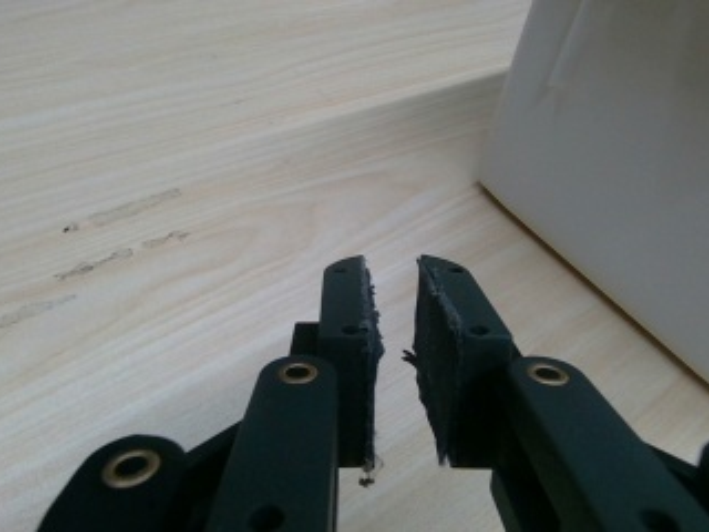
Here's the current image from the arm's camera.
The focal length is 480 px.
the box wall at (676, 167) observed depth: 160 millimeters
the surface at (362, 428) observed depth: 80 millimeters
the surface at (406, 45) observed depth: 338 millimeters
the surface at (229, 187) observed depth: 226 millimeters
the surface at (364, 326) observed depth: 81 millimeters
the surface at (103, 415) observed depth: 153 millimeters
